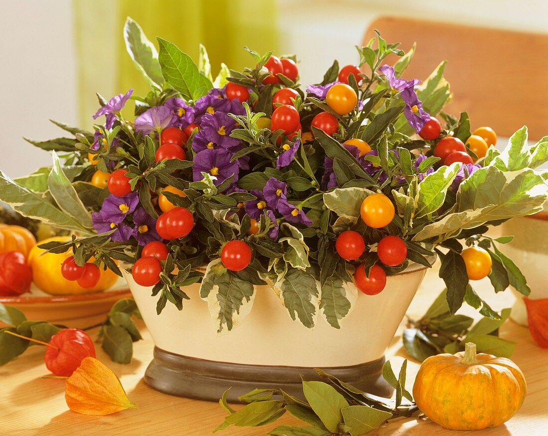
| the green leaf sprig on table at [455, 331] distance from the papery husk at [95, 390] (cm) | 35.3 |
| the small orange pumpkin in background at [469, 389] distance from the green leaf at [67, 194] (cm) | 36.5 |
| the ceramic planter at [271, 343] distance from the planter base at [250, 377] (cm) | 3.8 |
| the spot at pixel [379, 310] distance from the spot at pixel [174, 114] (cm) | 23.4 |
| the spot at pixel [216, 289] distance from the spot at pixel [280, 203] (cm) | 8.7 |
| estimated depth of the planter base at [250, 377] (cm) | 87.3 |
